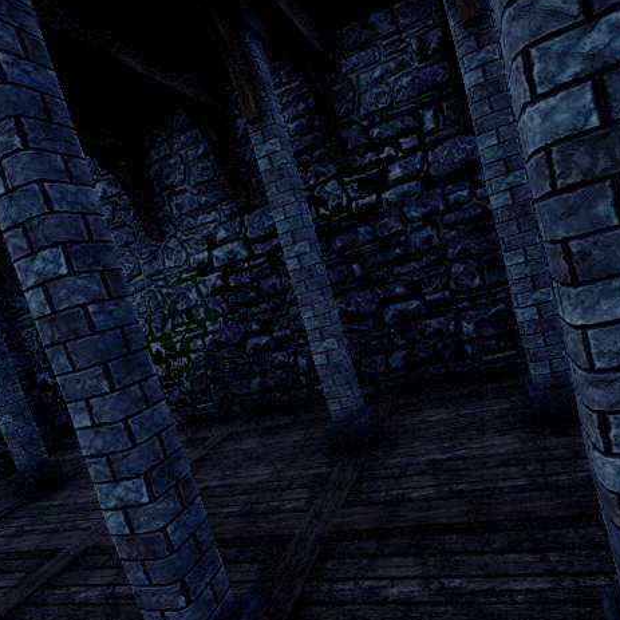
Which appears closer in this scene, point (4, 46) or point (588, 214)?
point (588, 214)

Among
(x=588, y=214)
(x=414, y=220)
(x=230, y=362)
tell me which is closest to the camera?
(x=588, y=214)

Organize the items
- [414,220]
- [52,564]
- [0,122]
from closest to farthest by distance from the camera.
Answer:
1. [0,122]
2. [52,564]
3. [414,220]

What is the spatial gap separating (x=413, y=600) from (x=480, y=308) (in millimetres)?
4662

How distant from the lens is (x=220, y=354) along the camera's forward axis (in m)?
8.94

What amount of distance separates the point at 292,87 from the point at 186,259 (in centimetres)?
379

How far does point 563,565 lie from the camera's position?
8.44 ft

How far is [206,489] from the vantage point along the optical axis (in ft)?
18.2

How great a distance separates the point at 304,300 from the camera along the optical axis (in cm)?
532

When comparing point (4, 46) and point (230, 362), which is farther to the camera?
point (230, 362)

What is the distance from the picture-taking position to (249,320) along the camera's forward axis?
855cm

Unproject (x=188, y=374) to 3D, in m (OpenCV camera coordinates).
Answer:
(-2.60, 1.41, 9.37)

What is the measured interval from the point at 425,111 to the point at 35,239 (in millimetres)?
6301

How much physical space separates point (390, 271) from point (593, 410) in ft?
18.8

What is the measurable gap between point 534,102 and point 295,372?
699 centimetres

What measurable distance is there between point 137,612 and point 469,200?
20.9 ft

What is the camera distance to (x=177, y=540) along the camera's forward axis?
2304 millimetres

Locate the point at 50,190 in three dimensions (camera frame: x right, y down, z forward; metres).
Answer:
(-1.25, -0.57, 2.18)

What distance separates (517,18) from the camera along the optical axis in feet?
4.42

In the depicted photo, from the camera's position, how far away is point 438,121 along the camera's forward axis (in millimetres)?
6807

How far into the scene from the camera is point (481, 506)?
3.37 meters

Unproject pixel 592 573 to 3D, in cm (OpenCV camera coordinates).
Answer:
(173, 162, 245)

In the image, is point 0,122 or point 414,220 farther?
point 414,220
